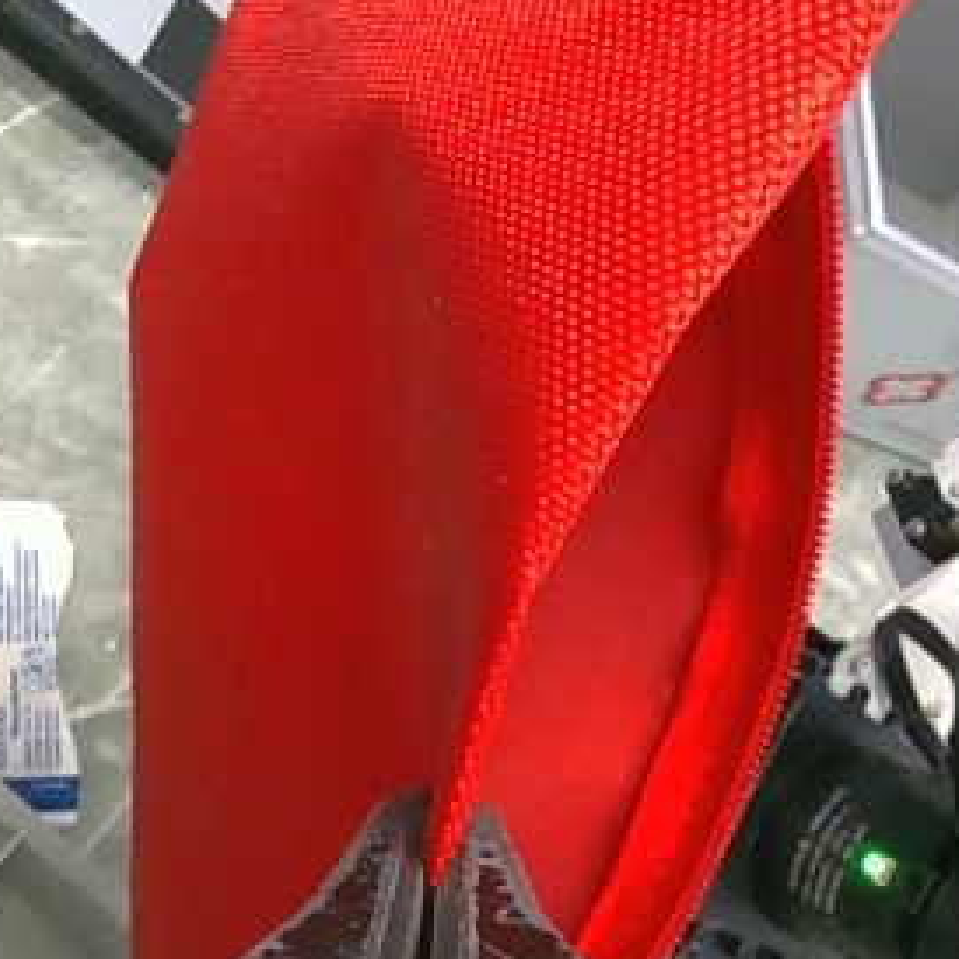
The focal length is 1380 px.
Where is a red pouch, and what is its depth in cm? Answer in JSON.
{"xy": [488, 278], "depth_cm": 12.1}
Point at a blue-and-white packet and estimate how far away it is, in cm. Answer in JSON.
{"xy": [5, 540], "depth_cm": 34.9}
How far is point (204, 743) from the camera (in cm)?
17.8
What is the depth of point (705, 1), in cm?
11.9
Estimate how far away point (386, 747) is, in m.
0.15
